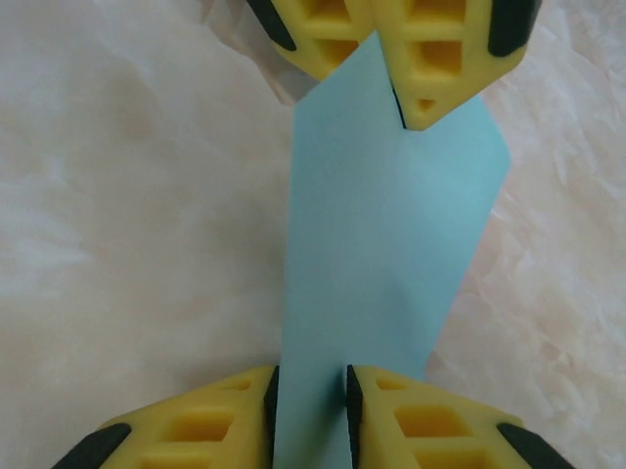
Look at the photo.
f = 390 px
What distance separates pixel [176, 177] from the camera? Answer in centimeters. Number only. 10.4
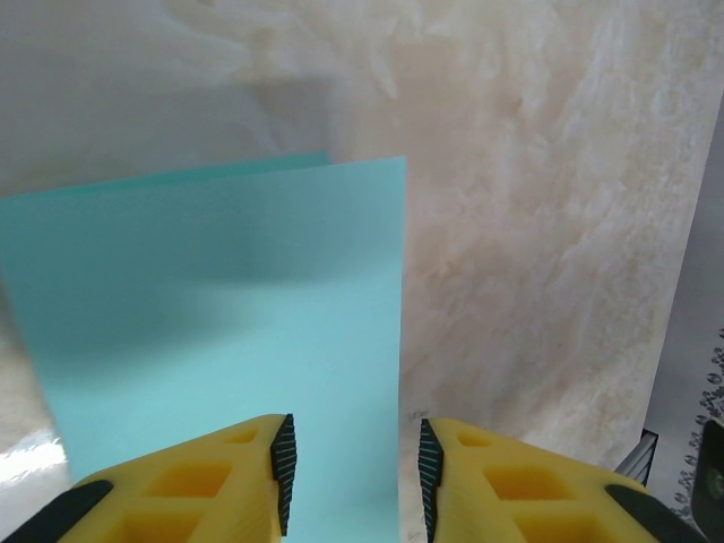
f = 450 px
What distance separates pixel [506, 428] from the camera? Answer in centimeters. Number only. 28.4
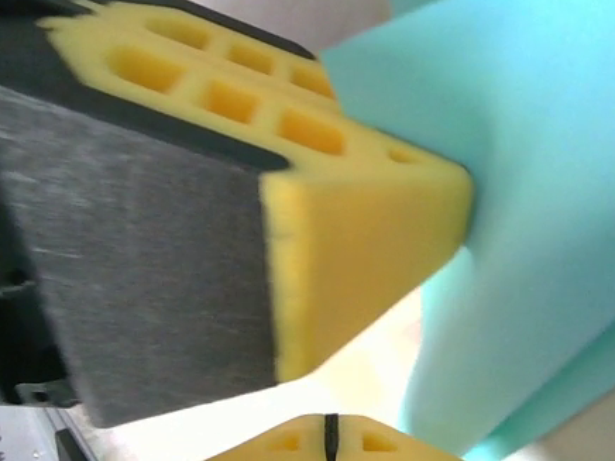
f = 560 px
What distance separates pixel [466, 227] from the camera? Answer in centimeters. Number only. 9.4
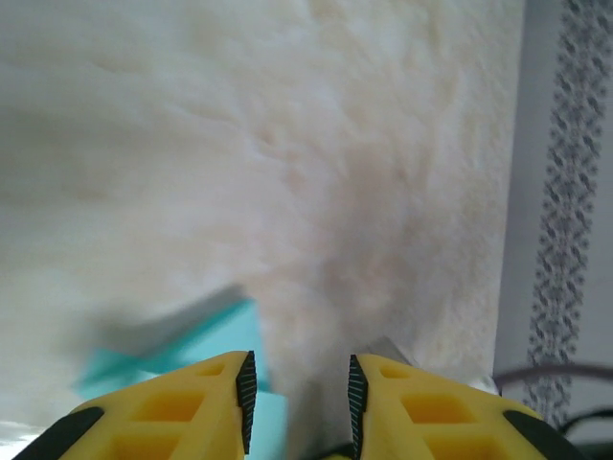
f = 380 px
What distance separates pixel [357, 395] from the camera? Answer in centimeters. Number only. 8.6
